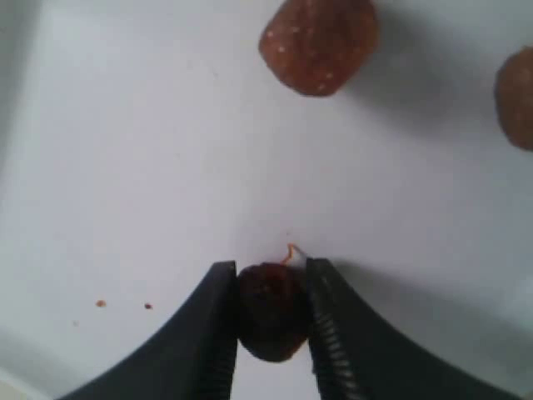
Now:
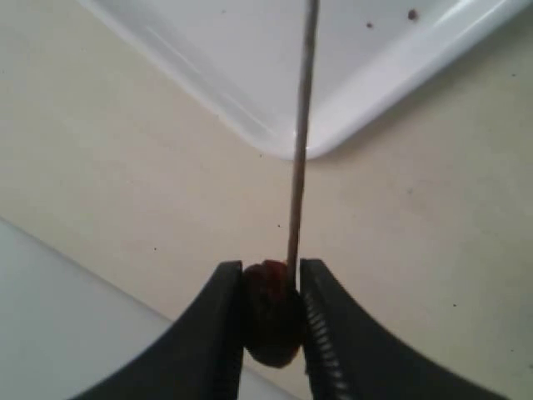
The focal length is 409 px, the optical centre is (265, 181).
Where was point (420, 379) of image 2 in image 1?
on the gripper
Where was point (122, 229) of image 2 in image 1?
out of view
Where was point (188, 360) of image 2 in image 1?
on the gripper
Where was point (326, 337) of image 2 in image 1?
on the gripper
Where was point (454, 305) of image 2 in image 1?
out of view
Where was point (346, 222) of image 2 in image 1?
out of view
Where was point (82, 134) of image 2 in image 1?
out of view
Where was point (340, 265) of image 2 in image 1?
out of view
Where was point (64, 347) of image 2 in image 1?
out of view
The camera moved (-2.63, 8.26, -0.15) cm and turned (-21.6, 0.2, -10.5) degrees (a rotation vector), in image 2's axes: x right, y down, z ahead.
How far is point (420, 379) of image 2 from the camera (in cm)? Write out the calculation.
In image 1: it moves with the camera, so can't triangulate
Estimated depth: about 6.4 cm
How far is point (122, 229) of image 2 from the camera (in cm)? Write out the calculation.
In image 1: out of view, so can't triangulate
Estimated depth: about 32.1 cm
